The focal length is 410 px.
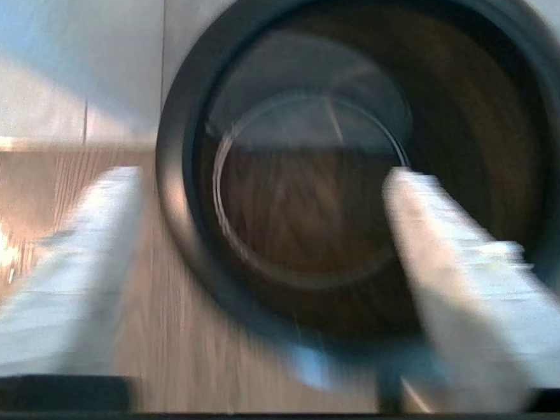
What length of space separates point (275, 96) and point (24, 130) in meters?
0.34

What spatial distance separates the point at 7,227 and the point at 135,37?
305 millimetres

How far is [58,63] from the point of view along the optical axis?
518 mm

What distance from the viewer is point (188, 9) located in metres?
0.53

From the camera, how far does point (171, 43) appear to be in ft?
1.72

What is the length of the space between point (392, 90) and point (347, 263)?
0.22 meters

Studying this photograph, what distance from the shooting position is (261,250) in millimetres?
518

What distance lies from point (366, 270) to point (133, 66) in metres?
0.40

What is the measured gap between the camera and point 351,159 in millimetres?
521

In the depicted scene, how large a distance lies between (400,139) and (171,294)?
34.3 cm

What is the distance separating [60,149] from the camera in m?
0.51

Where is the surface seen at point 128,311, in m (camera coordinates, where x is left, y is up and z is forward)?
(0.196, -0.131, 0.510)

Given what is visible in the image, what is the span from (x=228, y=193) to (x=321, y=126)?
14.2 cm

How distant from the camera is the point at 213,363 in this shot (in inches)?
20.04

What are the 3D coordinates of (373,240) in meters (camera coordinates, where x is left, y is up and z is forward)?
(-0.113, -0.037, 0.522)

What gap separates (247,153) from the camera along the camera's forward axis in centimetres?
51.9

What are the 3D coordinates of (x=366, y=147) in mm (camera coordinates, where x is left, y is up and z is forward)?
(-105, 77, 521)

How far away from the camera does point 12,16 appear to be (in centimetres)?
52.0
